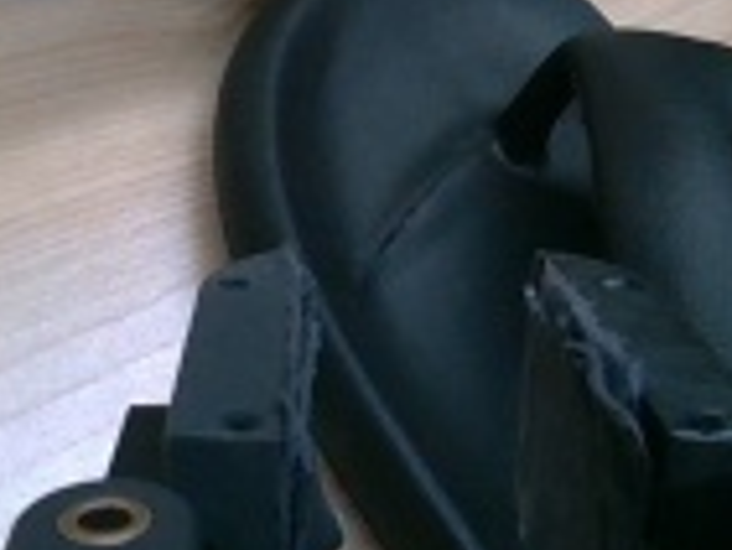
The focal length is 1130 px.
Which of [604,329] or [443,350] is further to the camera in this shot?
[443,350]

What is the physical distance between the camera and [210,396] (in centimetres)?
8.2

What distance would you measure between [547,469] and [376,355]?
97 mm

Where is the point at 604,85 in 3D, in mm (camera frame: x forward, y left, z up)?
(201, -41, 33)

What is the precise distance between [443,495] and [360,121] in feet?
0.258

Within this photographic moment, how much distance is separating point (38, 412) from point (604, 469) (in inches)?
5.17

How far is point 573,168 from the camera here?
0.240 meters

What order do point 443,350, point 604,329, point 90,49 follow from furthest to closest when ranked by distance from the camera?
point 90,49
point 443,350
point 604,329

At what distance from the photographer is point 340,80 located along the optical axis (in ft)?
0.746

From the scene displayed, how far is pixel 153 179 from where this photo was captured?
22.4cm

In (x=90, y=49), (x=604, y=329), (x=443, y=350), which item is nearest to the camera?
(x=604, y=329)

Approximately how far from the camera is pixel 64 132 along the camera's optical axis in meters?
0.223

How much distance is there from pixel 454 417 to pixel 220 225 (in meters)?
0.058

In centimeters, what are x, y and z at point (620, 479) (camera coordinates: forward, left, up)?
(8.4, -1.9, -1.5)

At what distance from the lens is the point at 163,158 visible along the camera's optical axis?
0.747 feet

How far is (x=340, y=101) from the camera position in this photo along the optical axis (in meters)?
0.225

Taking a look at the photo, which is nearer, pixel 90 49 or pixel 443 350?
pixel 443 350

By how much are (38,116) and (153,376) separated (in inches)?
2.32

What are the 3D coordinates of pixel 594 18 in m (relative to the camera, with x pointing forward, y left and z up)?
(0.261, -0.051, 0.058)

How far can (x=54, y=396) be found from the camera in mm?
196

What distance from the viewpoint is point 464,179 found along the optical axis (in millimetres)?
230

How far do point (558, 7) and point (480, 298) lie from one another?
7.9cm

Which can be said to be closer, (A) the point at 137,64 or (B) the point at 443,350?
(B) the point at 443,350
